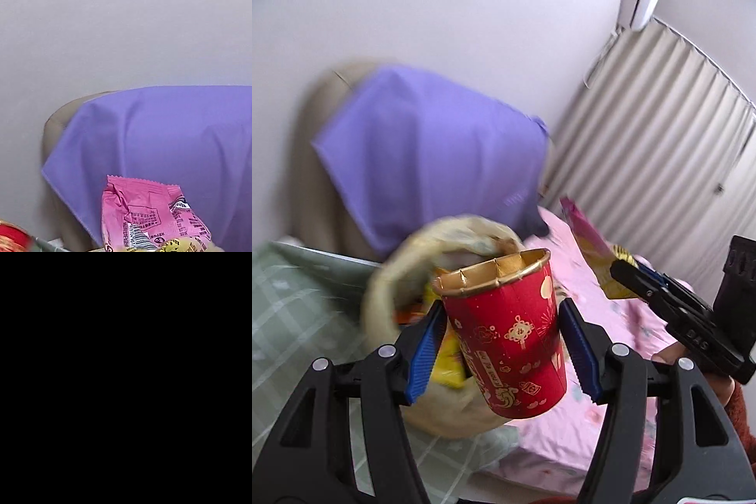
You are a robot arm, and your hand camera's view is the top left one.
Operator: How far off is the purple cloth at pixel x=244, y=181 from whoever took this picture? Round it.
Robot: In this image, the depth of the purple cloth at pixel x=244, y=181 is roughly 37 cm.
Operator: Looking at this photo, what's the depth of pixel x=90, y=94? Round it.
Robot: Pixel x=90, y=94 is at a depth of 46 cm.
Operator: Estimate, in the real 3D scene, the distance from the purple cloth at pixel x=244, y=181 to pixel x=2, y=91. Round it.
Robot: As the crow flies, the purple cloth at pixel x=244, y=181 to pixel x=2, y=91 is 42 cm.
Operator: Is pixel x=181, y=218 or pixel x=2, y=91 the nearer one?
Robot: Checking pixel x=181, y=218 against pixel x=2, y=91, the one with less depth is pixel x=181, y=218.
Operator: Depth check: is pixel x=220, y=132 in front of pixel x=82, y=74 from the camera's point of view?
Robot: Yes.
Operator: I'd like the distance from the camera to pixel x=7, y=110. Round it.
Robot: From the lens, pixel x=7, y=110 is about 43 cm away.
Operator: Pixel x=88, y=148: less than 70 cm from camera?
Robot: Yes.
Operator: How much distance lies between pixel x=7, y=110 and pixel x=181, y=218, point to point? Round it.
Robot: The straight-line distance between pixel x=7, y=110 and pixel x=181, y=218 is 38 cm.
